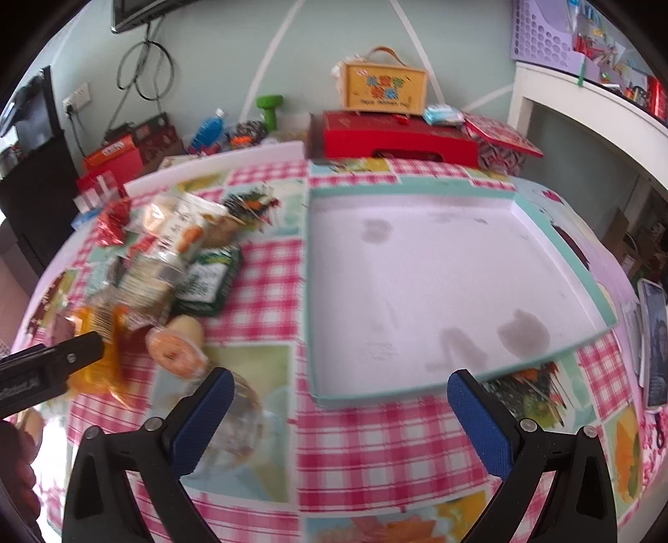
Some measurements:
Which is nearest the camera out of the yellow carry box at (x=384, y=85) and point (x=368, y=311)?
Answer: point (x=368, y=311)
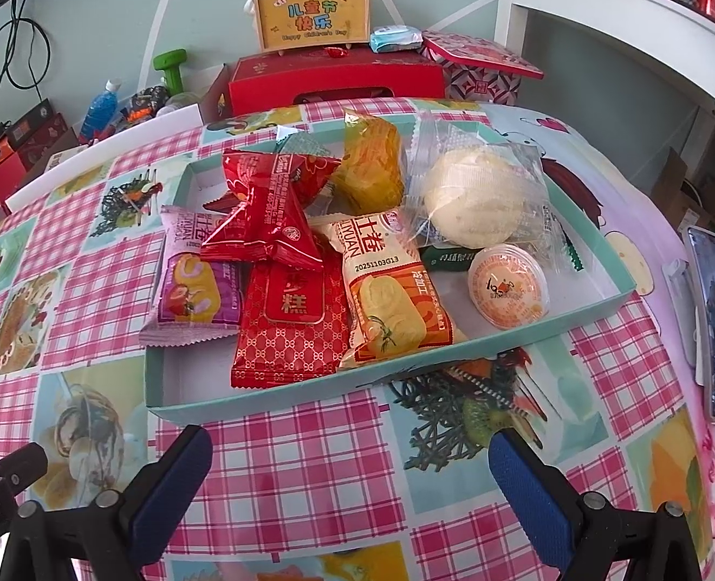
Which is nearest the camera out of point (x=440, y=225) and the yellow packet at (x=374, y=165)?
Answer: point (x=440, y=225)
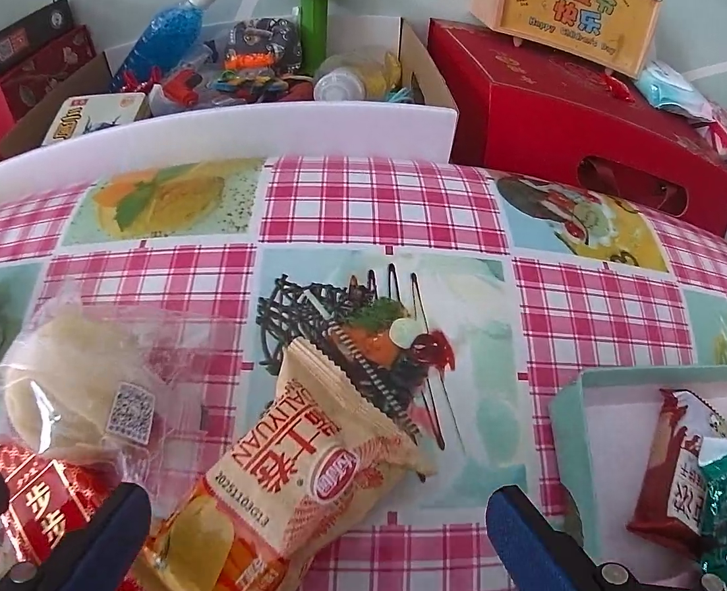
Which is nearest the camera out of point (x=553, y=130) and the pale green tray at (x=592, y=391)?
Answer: pale green tray at (x=592, y=391)
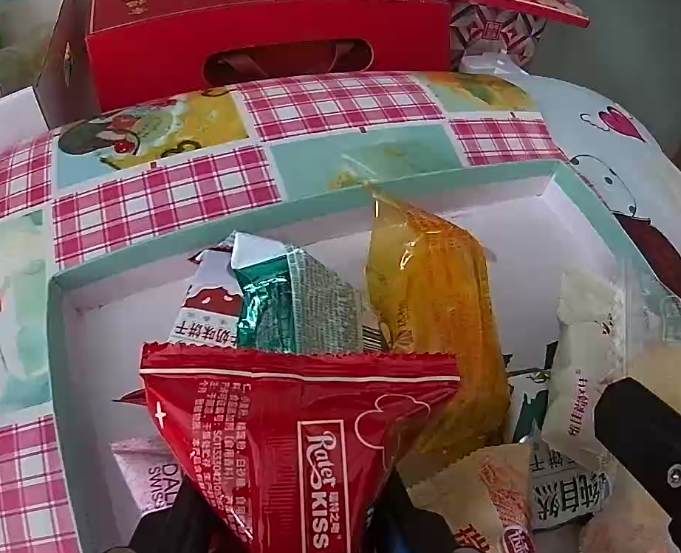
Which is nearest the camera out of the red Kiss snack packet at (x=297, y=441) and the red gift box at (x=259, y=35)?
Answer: red Kiss snack packet
